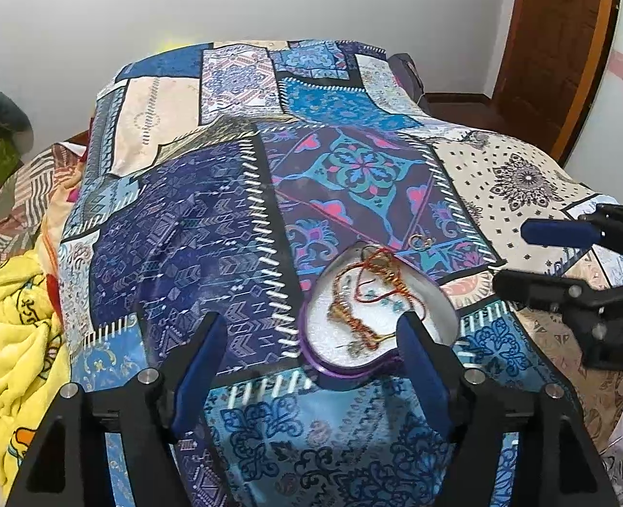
Input: What's the depth of the heart-shaped jewelry box near column 427, row 299 in this frame?
a: 19.0 centimeters
b: 30.6 centimeters
Output: a
Input: Between the spot at pixel column 493, row 242 and the spot at pixel column 242, row 33, which is further from where the shot was taken?
a: the spot at pixel column 493, row 242
b: the spot at pixel column 242, row 33
Output: b
Input: The spot at pixel column 142, row 288 or the spot at pixel column 494, row 50: which one is farther away from the camera?
a: the spot at pixel column 142, row 288
b: the spot at pixel column 494, row 50
Output: b
